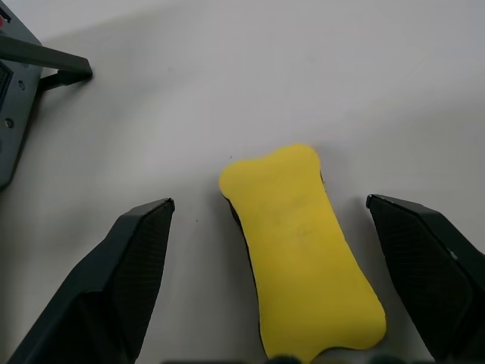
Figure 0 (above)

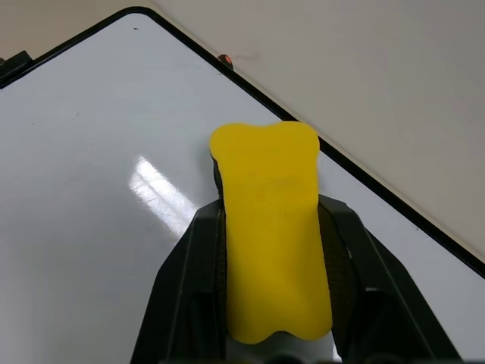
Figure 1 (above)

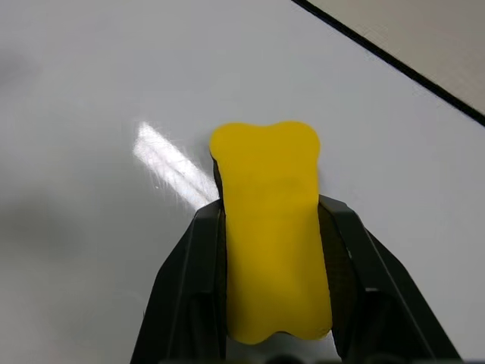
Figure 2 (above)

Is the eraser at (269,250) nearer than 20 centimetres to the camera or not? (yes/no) Yes
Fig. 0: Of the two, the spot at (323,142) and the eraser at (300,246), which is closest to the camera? The eraser at (300,246)
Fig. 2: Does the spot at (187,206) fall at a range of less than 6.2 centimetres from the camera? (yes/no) No
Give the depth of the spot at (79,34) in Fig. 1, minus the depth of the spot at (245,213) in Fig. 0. 4.9 centimetres
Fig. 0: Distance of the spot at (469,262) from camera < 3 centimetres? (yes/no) No
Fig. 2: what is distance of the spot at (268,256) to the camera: 8.4 centimetres
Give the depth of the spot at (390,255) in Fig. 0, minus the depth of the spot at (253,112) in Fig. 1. -4.7 centimetres
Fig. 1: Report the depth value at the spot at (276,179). 9.4 centimetres
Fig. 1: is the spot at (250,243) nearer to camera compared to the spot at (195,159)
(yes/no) Yes
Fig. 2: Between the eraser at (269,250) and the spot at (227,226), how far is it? 1.4 centimetres
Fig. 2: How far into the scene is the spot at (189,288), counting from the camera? 6.1 centimetres
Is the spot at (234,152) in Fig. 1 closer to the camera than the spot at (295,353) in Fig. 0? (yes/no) No
